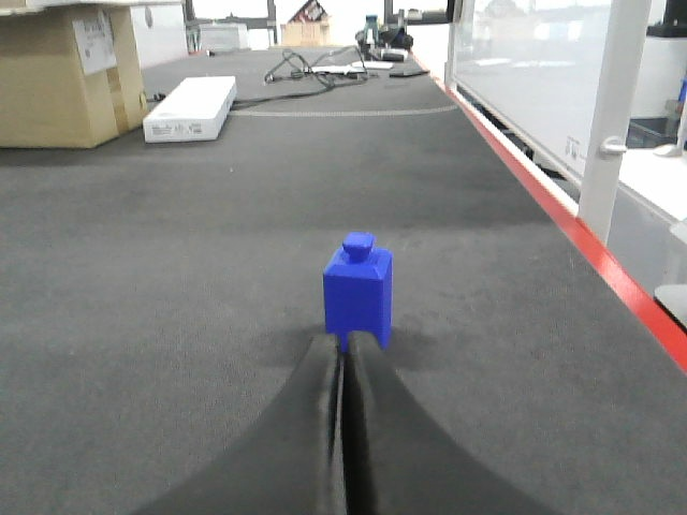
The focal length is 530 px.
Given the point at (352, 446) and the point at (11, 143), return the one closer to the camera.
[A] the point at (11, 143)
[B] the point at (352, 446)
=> [B] the point at (352, 446)
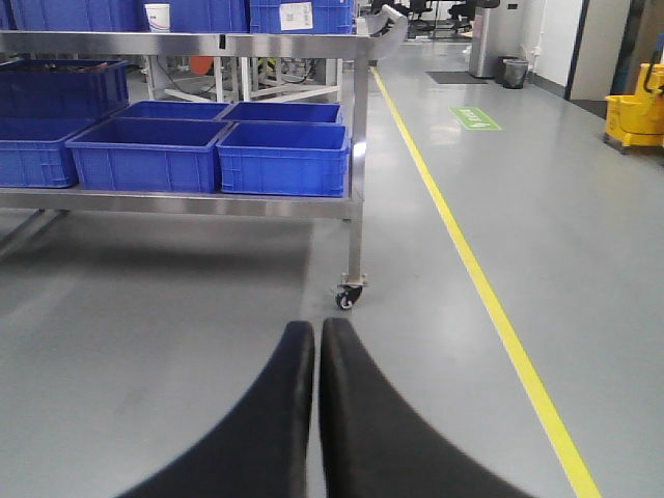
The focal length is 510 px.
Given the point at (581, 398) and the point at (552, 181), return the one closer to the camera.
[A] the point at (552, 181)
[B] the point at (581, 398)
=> [B] the point at (581, 398)
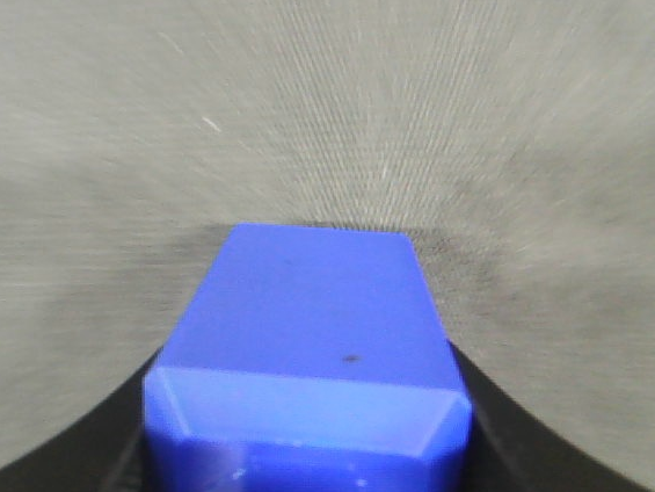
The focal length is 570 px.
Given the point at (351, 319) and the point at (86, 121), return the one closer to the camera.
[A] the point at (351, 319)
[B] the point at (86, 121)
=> [A] the point at (351, 319)
